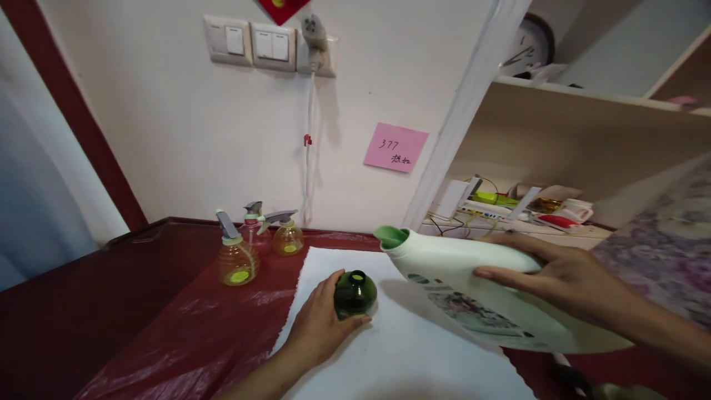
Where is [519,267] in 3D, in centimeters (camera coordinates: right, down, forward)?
(18.4, 9.7, 19.0)

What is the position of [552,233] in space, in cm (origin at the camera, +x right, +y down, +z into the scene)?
(76.3, 17.0, 66.1)

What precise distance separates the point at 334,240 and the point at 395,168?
34.5 cm

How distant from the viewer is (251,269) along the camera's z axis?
1.288 ft

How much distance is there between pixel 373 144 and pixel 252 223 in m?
0.406

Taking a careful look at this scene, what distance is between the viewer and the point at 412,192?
536mm

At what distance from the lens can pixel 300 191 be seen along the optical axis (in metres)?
0.523

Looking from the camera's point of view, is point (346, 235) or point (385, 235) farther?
point (346, 235)

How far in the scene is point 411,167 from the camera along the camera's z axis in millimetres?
491

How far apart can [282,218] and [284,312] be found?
0.236 meters

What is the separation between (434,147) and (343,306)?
51.1cm

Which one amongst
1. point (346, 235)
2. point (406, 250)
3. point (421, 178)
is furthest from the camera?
point (346, 235)

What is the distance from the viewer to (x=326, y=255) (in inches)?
18.92

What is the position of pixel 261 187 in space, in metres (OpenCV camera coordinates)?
(-0.257, -0.046, 0.508)

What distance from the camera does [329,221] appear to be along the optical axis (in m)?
0.590

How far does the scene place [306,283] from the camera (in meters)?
0.381

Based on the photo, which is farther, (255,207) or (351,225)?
(351,225)

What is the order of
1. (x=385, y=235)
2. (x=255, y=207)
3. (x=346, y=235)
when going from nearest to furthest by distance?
1. (x=385, y=235)
2. (x=255, y=207)
3. (x=346, y=235)

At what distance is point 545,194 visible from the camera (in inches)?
32.62

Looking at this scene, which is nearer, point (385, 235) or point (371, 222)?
point (385, 235)

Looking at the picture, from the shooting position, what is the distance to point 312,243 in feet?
1.742

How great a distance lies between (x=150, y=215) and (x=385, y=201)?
771 millimetres

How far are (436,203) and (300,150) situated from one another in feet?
1.673
